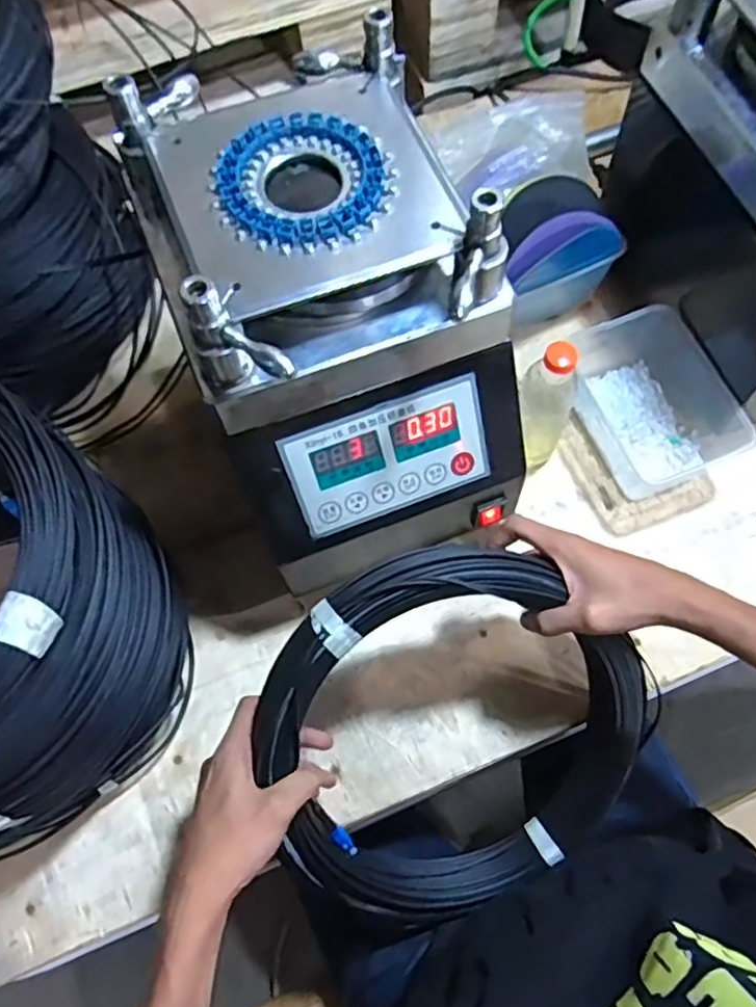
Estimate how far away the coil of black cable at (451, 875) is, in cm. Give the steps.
Edge pixels: (253, 723), (654, 723)
Real size ≈ 31.5 cm
Size in the image = 654 − 253 = 401 px
Focal length ≈ 660 px
Distance from the camera = focal length × real size ÷ size in the image = 660 × 31.5 ÷ 401 = 51.8 cm
